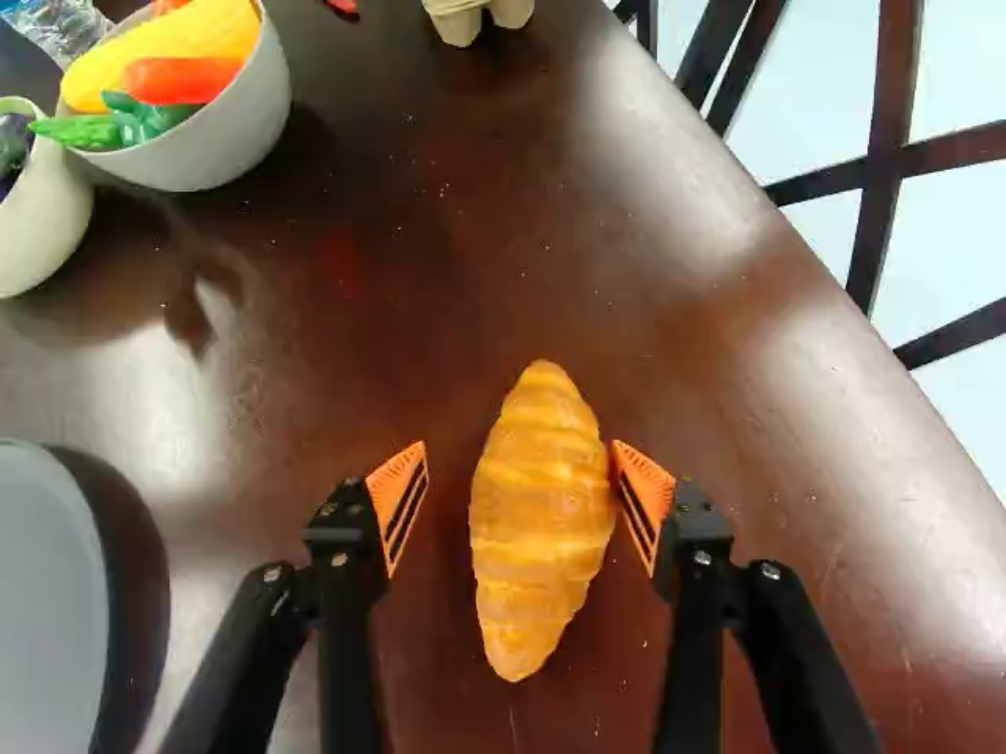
Input: Would you mind estimating how wide the croissant at pixel (541,517) is?
Output: 65 mm
Input: The croissant at pixel (541,517) and the dark wooden table at pixel (739,395): which is further from the camera?
Output: The dark wooden table
Input: Can u tell how long the croissant at pixel (541,517) is
Output: 139 mm
